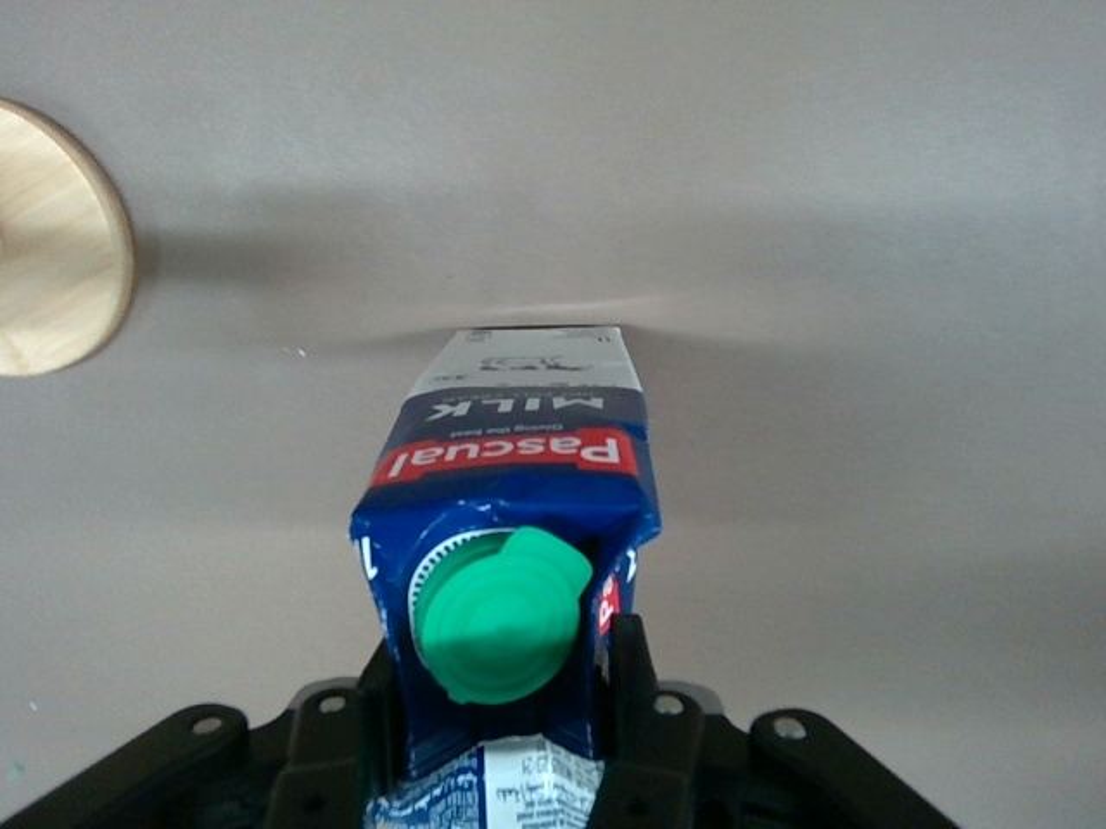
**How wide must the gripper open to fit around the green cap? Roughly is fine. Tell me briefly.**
3 cm or so.

